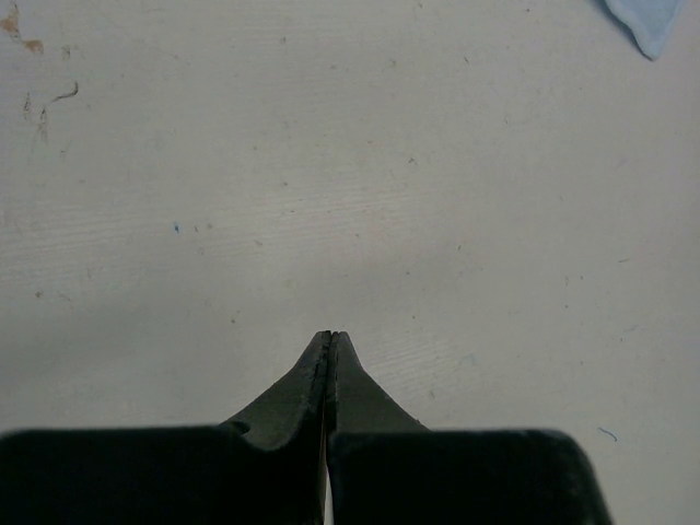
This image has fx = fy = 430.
(1) Estimate how far from the lens the surface at (637, 123) is. Round it.
Solution: 36 cm
(2) Let me know how far beyond the surface at (405, 427) the surface at (662, 218) sits along the viewing direction. Round it.
Solution: 30 cm
(3) Report the depth value at the surface at (171, 175). Round it.
Solution: 24 cm
